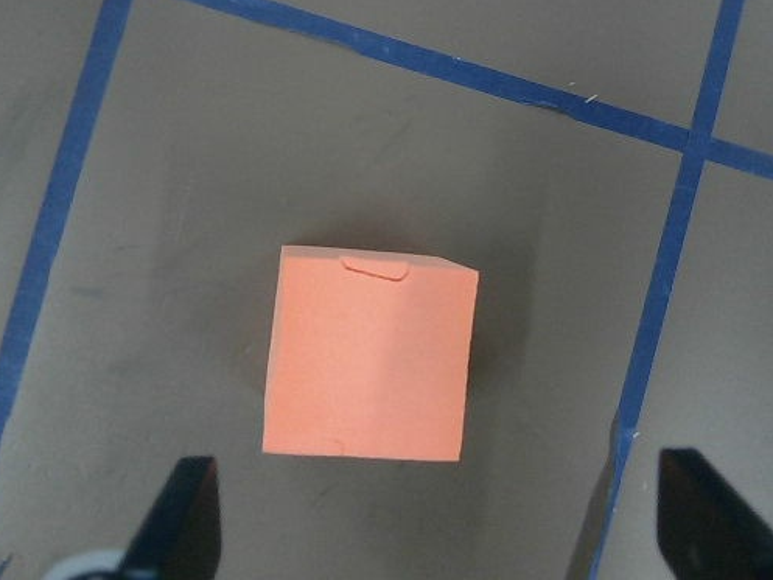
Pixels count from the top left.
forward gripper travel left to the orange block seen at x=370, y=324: 6.5 centimeters
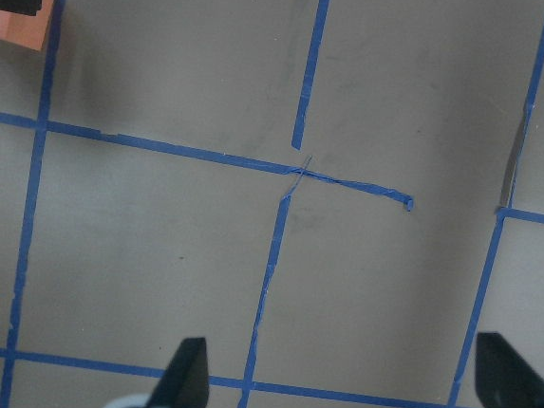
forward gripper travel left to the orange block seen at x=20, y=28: 23.2 centimeters
